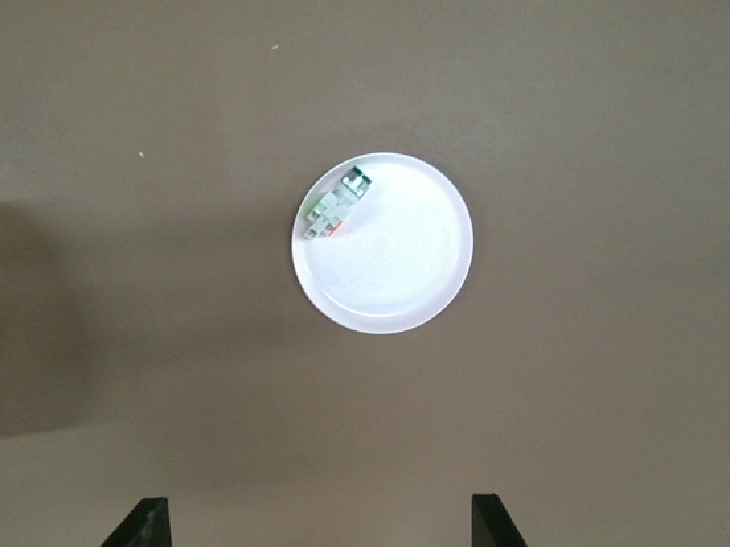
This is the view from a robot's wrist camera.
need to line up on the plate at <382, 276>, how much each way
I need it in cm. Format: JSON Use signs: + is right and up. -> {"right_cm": 4, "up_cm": 6}
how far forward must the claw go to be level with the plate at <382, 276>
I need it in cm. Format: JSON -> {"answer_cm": 39}
